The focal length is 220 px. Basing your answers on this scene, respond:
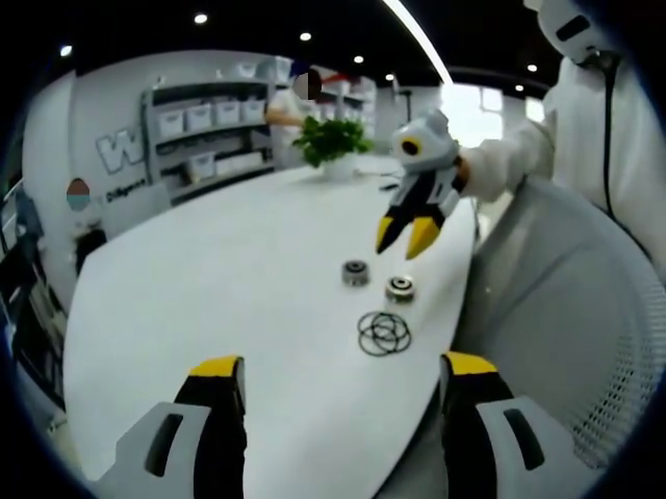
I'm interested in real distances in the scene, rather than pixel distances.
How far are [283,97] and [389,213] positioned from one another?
5.573 feet

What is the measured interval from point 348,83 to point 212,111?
252.6 centimetres

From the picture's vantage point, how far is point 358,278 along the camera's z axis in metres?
0.311

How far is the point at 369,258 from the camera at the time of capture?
0.380m

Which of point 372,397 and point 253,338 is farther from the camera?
point 253,338

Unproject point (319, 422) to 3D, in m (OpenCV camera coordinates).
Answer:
(-0.016, 0.145, 0.150)

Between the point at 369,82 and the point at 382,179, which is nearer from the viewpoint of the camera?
the point at 382,179

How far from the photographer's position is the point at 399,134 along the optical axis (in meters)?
0.239

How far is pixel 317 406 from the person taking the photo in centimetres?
16.4

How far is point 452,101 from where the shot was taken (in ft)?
11.832

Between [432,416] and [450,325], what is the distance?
11.6cm

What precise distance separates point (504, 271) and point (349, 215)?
394mm

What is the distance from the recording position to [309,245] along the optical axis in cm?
42.8

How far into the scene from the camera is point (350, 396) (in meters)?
0.173

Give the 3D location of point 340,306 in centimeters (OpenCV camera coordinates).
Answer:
(0.3, 6.7, 28.1)

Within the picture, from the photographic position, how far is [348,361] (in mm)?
208

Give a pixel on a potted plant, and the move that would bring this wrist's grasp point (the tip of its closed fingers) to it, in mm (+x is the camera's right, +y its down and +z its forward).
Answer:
[333,140], offset (-25, -531, 717)

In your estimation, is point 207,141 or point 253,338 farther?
point 207,141

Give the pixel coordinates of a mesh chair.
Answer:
[583,312]
